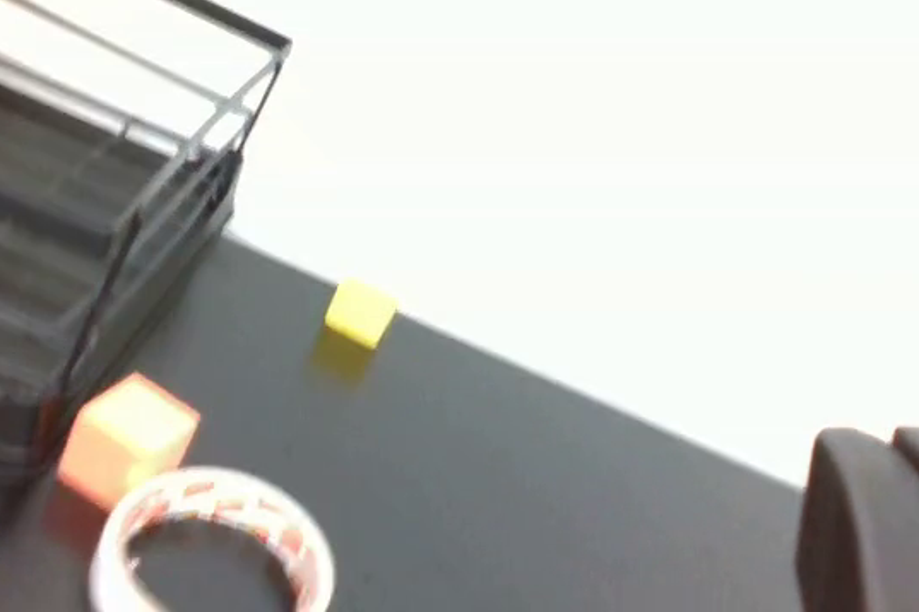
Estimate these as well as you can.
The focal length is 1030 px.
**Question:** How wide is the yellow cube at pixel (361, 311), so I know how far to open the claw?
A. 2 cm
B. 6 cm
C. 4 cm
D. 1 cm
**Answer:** C

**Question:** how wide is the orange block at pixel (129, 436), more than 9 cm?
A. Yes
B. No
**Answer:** B

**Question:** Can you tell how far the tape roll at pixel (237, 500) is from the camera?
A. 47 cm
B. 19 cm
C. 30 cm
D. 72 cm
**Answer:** A

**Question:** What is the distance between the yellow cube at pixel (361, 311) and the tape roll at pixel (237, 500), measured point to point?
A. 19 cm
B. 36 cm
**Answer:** A

